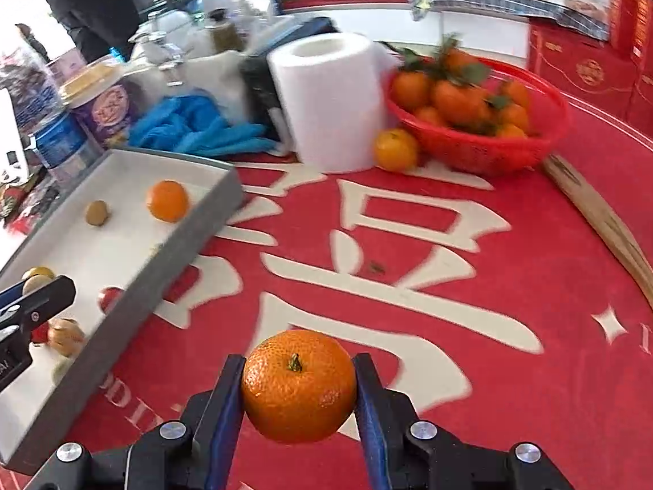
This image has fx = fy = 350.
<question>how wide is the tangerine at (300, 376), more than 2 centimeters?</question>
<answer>Yes</answer>
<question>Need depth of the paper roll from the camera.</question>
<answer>21 centimeters</answer>
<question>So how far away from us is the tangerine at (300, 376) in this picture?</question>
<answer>10 centimeters</answer>
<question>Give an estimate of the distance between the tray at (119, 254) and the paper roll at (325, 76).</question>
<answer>22 centimeters</answer>
